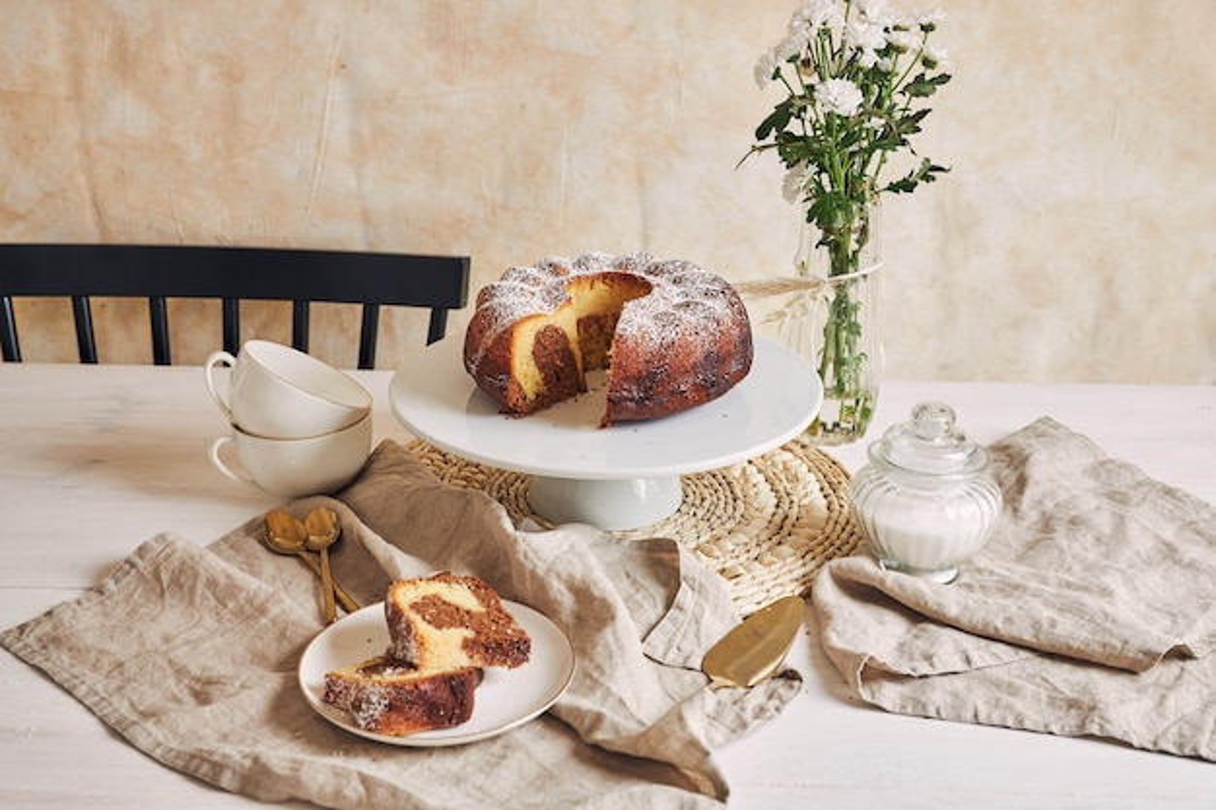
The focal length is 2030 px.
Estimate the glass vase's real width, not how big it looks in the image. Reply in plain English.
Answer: Somewhere near 0.07m.
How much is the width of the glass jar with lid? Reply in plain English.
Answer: Looks like 0.10m.
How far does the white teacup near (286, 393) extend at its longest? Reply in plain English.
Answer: around 0.13m
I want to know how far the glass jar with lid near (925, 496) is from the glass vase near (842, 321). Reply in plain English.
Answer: It's about 0.27m.
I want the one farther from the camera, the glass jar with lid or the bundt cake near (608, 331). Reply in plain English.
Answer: The bundt cake, by depth.
